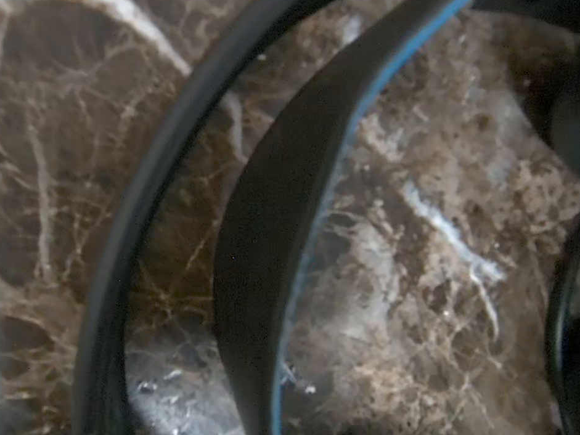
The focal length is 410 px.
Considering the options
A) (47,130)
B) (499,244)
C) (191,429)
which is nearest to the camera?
(47,130)

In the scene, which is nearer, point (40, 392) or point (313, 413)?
point (40, 392)

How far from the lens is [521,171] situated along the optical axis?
141 mm

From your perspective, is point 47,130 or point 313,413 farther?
point 313,413

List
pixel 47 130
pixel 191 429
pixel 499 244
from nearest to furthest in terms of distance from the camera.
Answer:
1. pixel 47 130
2. pixel 191 429
3. pixel 499 244

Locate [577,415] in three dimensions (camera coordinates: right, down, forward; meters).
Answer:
(0.089, 0.059, 0.155)

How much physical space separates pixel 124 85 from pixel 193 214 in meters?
0.031

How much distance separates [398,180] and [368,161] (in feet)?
0.036

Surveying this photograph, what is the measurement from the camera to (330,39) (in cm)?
10.6

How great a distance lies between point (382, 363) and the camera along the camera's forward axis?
0.424 ft

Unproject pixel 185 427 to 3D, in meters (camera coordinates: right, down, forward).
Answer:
(-0.027, 0.051, 0.104)

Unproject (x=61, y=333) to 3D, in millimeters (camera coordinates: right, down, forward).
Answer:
(-52, 25, 86)

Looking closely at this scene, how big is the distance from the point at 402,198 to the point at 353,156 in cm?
2.0

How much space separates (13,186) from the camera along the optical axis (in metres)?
0.077

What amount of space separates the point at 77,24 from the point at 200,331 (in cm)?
7.1

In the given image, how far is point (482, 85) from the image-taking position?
12.9 cm

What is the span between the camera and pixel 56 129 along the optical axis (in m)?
0.079

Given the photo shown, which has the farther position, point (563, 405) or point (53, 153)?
point (563, 405)

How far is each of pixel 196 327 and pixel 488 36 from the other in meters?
0.108

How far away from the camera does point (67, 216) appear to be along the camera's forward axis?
0.083 m

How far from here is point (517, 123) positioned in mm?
137

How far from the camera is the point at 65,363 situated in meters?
0.087

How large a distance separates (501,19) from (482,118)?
2.5 centimetres
